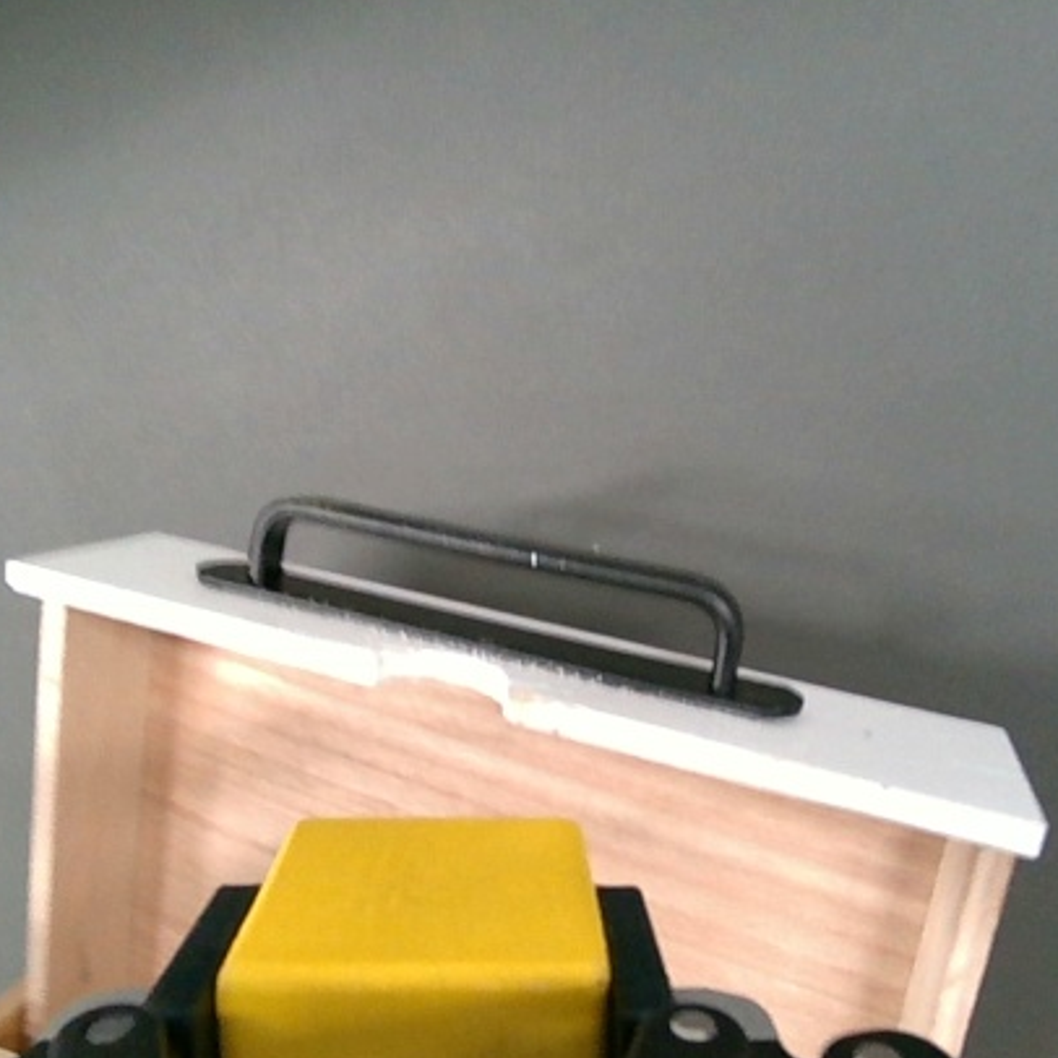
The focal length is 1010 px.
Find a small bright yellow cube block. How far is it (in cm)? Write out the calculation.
Position in the image: (418, 970)
Endpoints: (220, 1017), (603, 1017)
Size in pixels = 603 - 220 = 383 px
True size ≈ 4.8 cm
Depth = focal length · true size / size in pixels = 1010 · 4.8 / 383 = 12.7 cm
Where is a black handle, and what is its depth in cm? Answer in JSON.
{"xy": [277, 514], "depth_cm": 33.7}
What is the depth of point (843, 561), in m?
0.406
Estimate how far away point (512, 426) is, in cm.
43.6
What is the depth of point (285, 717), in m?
0.385
